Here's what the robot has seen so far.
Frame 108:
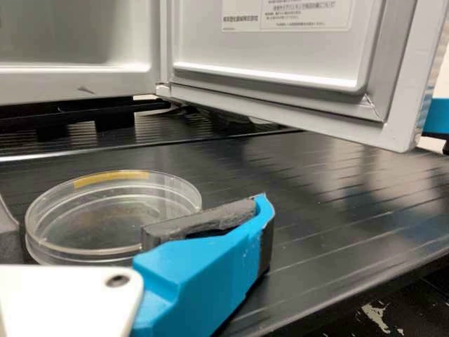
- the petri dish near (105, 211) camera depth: 7.7 inches
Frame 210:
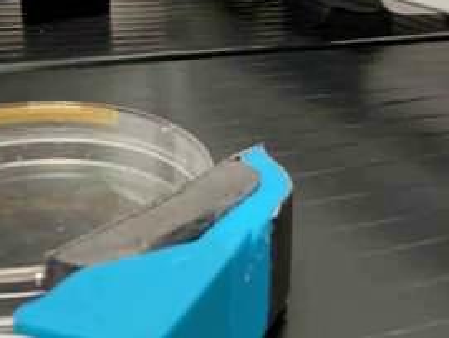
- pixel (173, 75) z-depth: 13.4 inches
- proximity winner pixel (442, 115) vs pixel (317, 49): pixel (442, 115)
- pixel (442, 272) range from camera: 7.9 inches
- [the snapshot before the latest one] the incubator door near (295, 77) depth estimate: 11.7 inches
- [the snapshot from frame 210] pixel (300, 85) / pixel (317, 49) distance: 2.7 inches
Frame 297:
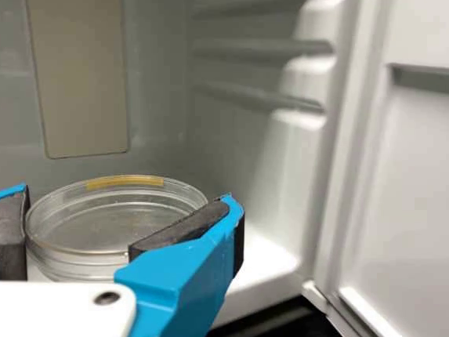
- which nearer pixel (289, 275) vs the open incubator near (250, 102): pixel (289, 275)
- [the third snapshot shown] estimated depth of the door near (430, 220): 9.0 inches
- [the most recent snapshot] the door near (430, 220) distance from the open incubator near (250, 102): 8.7 inches
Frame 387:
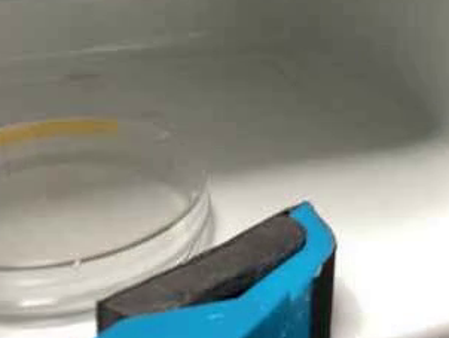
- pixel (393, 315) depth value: 7.4 inches
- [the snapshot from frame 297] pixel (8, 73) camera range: 16.6 inches
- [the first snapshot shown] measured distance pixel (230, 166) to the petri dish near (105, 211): 5.6 inches
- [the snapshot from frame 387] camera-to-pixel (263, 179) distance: 10.2 inches
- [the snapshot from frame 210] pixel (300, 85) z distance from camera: 13.3 inches
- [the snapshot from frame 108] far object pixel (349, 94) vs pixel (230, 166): pixel (230, 166)
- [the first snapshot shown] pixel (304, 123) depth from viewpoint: 12.0 inches
